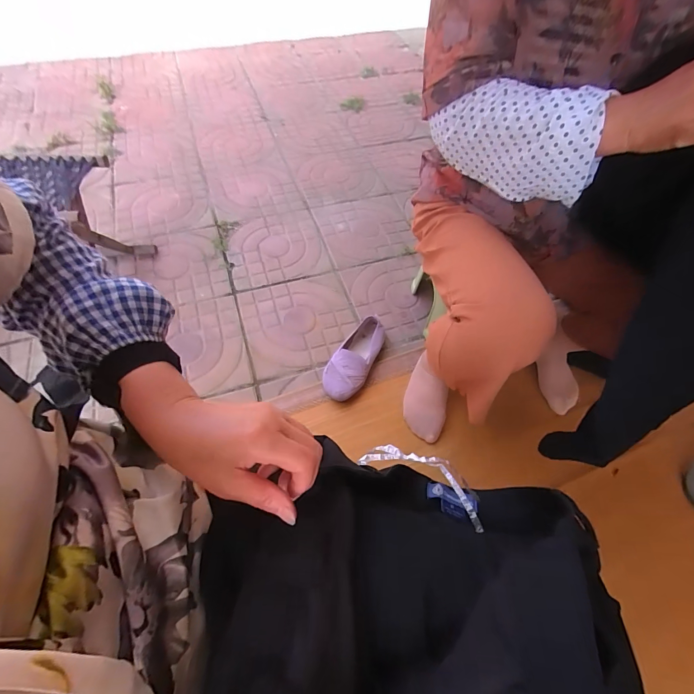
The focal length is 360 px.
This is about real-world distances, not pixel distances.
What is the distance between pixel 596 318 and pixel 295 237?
34.11 inches

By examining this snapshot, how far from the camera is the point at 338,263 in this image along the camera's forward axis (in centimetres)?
112.8

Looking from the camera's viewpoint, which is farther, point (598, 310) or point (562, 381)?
point (562, 381)

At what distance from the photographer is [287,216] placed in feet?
4.105

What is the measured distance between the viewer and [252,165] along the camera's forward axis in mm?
1445

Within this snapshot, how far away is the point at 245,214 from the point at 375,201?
46.3 cm

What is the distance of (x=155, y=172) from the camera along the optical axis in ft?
4.570

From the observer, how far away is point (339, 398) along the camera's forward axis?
834mm

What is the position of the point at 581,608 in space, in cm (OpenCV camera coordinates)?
(16.4, 18.3, 24.4)

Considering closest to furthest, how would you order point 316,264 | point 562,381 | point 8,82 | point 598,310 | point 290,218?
point 598,310 < point 562,381 < point 316,264 < point 290,218 < point 8,82

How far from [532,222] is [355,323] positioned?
50.2 cm

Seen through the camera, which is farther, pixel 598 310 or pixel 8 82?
pixel 8 82

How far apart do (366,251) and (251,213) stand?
1.402ft

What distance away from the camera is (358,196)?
134.0cm

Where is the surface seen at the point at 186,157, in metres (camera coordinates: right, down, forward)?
(-0.611, -0.727, 1.429)

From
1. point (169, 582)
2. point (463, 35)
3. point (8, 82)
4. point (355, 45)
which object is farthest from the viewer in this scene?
point (355, 45)

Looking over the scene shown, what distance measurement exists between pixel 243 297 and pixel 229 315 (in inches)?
2.89

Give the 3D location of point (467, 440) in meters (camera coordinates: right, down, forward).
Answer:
(0.266, 0.206, 0.785)

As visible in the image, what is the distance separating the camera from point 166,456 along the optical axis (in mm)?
270

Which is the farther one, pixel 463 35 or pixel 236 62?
pixel 236 62

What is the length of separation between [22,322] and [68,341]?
0.204ft

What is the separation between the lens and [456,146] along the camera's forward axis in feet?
1.745

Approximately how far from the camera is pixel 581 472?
2.590 feet
